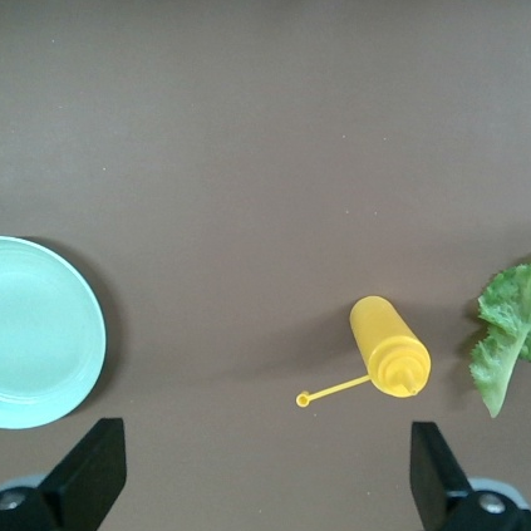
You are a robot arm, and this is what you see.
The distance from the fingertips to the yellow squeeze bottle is 215 millimeters.
